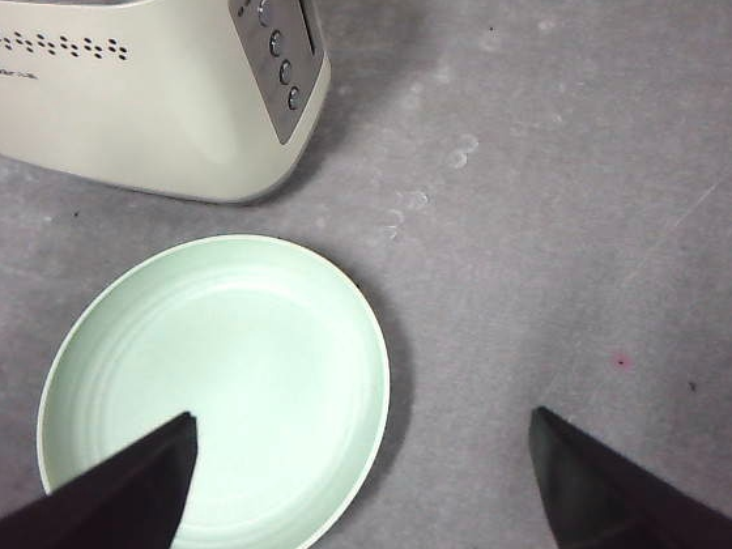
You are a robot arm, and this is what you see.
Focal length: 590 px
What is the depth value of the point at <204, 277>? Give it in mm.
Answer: Roughly 377 millimetres from the viewpoint.
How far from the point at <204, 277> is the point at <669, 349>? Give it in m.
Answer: I'd say 0.280 metres.
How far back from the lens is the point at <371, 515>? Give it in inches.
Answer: Close to 12.2 inches.
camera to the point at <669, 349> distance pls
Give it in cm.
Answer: The camera is 33.2 centimetres from the point at <669, 349>.
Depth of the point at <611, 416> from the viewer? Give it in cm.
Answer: Roughly 31.9 centimetres from the viewpoint.
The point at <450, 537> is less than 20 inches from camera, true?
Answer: yes
